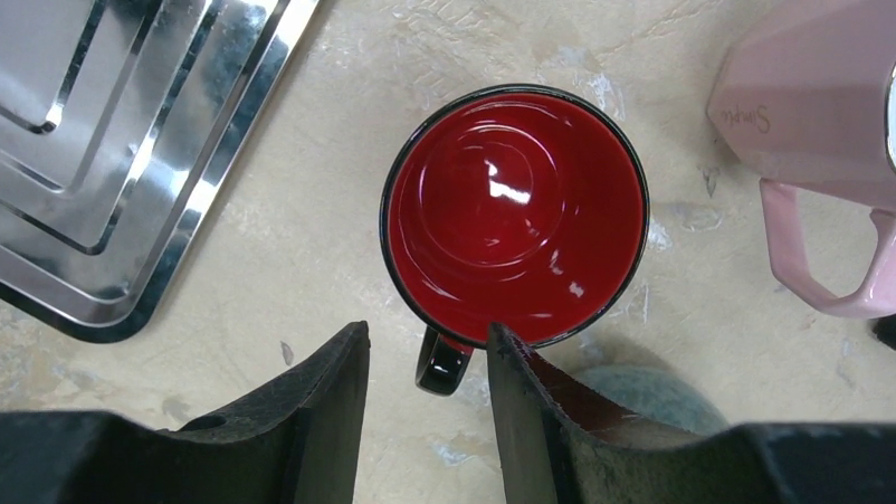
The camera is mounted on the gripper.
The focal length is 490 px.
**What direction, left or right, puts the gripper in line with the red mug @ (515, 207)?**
Right, no doubt.

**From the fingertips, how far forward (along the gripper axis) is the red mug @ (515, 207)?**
The red mug @ (515, 207): 3.7 inches.

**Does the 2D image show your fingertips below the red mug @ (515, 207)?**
Yes.

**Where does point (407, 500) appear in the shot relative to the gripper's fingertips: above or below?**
Point (407, 500) appears below the gripper's fingertips in the shot.

